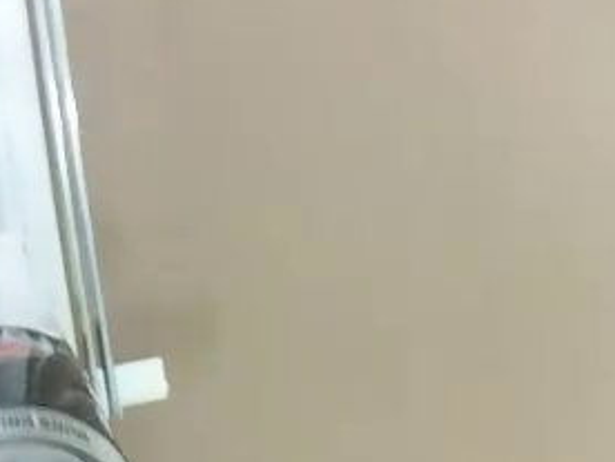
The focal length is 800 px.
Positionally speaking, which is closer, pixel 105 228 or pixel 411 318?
pixel 105 228

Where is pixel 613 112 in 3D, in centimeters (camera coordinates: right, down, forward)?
(15.6, -6.4, 39.3)

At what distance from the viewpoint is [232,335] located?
324mm

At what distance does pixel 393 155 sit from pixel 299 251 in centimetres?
5.8

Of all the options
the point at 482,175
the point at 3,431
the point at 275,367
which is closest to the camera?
the point at 3,431

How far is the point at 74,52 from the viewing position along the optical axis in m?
0.29

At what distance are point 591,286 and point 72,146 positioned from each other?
0.866ft

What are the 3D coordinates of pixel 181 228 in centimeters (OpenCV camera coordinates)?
(-4.8, -0.1, 31.0)

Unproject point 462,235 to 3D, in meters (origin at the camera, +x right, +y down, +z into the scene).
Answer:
(0.070, 0.001, 0.363)

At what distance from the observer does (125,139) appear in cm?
29.7

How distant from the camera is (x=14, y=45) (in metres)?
0.27

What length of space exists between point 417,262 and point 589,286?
4.20 inches

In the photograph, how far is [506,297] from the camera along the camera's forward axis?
0.38 metres

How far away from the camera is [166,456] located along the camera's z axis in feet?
1.04

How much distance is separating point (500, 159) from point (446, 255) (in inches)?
2.04

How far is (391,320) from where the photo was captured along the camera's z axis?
354mm

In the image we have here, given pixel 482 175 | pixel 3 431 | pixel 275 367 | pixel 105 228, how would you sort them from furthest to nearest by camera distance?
pixel 482 175, pixel 275 367, pixel 105 228, pixel 3 431

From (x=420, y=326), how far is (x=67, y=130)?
0.18 meters

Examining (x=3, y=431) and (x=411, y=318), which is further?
(x=411, y=318)

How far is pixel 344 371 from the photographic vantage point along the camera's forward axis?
347mm

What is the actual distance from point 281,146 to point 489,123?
102 mm

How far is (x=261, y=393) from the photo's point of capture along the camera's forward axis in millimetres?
332
